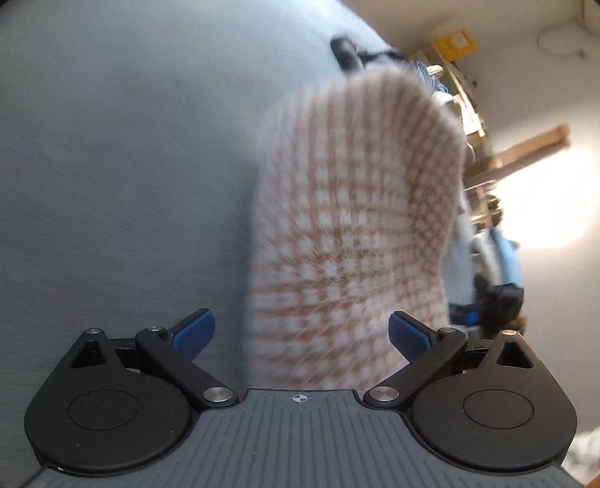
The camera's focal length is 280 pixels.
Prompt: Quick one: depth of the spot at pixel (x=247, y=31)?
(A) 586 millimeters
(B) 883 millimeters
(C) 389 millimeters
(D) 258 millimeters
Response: (D) 258 millimeters

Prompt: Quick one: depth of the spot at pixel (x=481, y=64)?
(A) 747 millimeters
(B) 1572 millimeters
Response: (B) 1572 millimeters

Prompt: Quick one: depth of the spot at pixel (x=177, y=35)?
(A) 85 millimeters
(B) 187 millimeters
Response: (B) 187 millimeters

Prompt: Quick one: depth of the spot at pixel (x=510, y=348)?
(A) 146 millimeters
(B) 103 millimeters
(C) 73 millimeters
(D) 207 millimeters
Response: (C) 73 millimeters

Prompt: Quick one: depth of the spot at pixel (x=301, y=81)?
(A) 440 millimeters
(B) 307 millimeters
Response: (B) 307 millimeters

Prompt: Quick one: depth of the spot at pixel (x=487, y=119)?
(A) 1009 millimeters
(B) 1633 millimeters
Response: (B) 1633 millimeters

